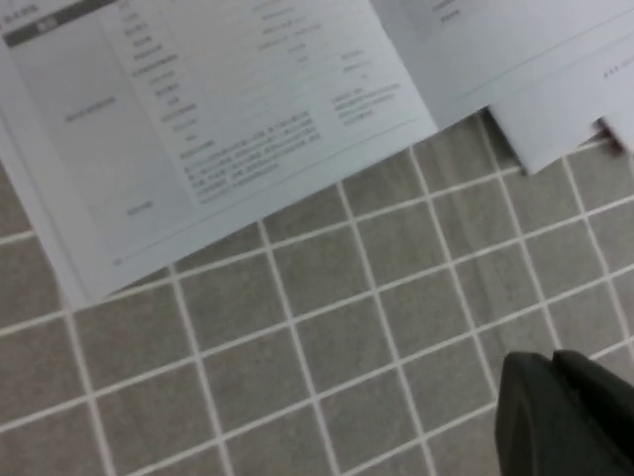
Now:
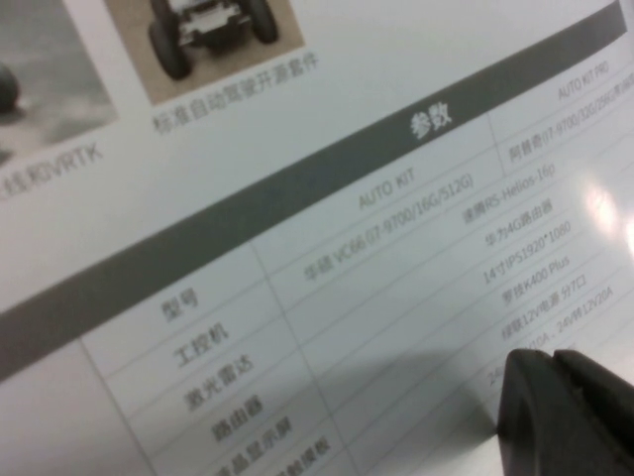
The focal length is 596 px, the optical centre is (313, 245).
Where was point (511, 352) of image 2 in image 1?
on the gripper
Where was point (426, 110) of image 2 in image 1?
out of view
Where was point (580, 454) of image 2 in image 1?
on the gripper
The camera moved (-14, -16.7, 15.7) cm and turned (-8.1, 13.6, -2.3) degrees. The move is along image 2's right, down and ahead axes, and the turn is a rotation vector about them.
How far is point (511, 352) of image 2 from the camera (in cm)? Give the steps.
Match in image 1: it moves with the camera, so can't triangulate
Estimated depth ~ 11.0 cm
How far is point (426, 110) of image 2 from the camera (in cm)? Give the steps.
Match in image 1: out of view, so can't triangulate
Estimated depth ~ 12.4 cm
